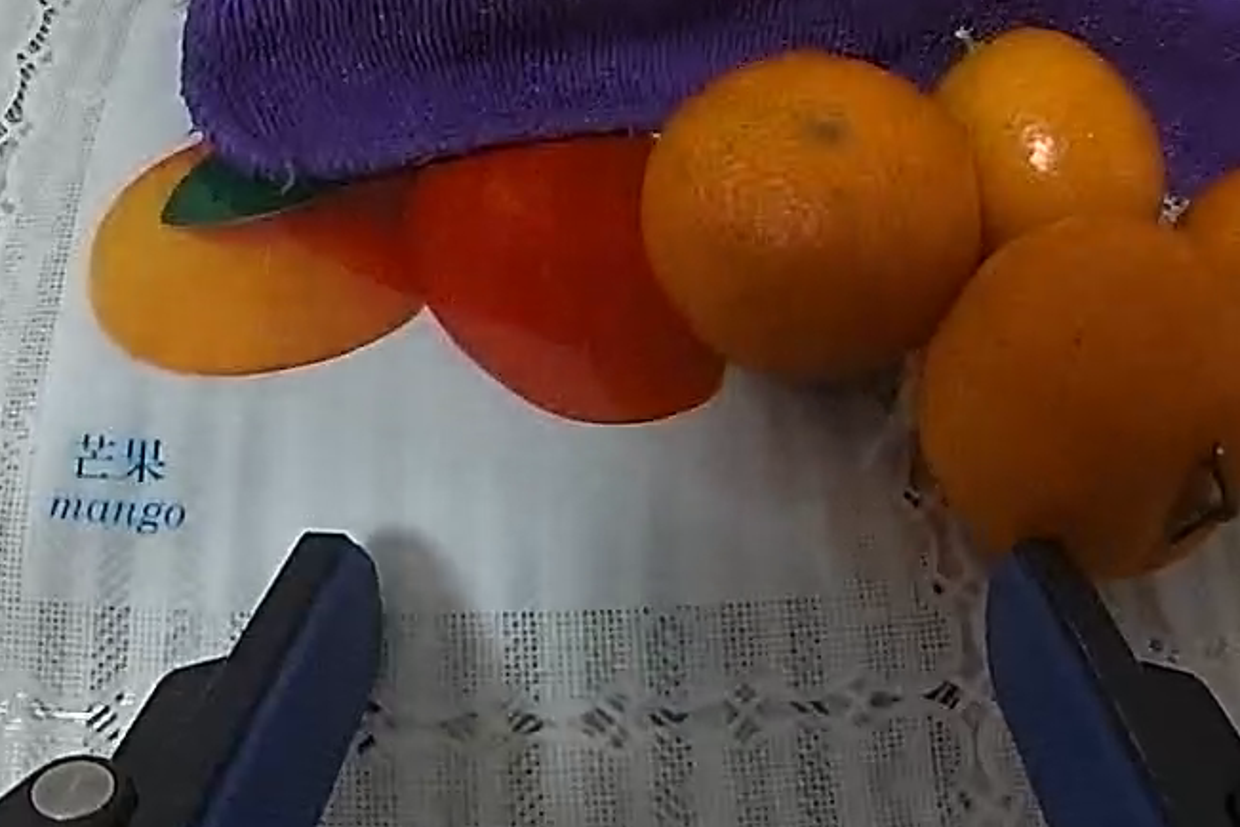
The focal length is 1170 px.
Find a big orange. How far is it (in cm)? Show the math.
Location: (806, 193)
Opposite edges: (722, 352), (894, 76)
Span in the image = √((894 - 722)² + (352 - 76)²) = 325 px
Actual span ≈ 4.0 cm
Depth = focal length · actual span / span in the image = 1170 · 4.0 / 325 = 14.4 cm
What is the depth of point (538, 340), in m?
0.14
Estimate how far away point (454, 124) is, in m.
0.16
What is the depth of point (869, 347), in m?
0.14
